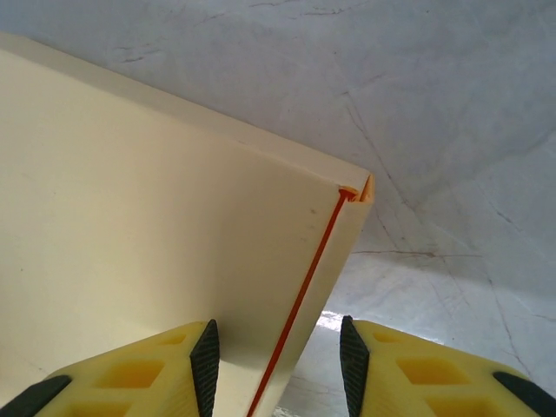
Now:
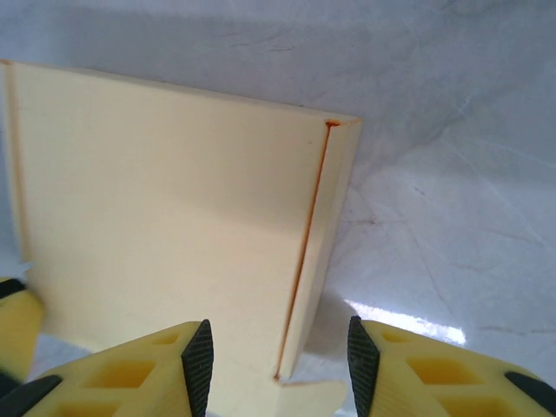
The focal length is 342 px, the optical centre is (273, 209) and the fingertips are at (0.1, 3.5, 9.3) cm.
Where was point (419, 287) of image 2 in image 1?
[489, 342]
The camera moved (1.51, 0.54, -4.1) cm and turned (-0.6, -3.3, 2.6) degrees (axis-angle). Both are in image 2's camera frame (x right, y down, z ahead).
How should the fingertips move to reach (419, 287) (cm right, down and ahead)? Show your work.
Same point in image 1: (489, 342)
Lens distortion: small
Corrected for the turn = (489, 342) rotated by (0.6, 3.3, -2.6) degrees = (523, 332)
Disparity in x = 523 − 419 = 104 px
Pixels from centre = 523 − 273 = 250 px
Depth = (focal length × move right − pixels from centre × move ahead) / disparity = (342 × 1.51 − 250 × (-4.1)) / 104 = (516.42 − (-1025)) / 104 = 1541.42 / 104 = 14.8 cm
Right of the camera = (x − centre x) × depth / focal length = (419 − 273) × 14.8 / 342 = 6.3 cm
Down from the camera = (y − centre y) × depth / focal length = (287 − 209) × 14.8 / 342 = 3.4 cm
Offset = (right, down, depth) − fingertips = (6.3, 3.4, 14.8) − (0.1, 3.5, 9.3) = (6.2, -0.1, 5.5) cm
Between the fingers? no
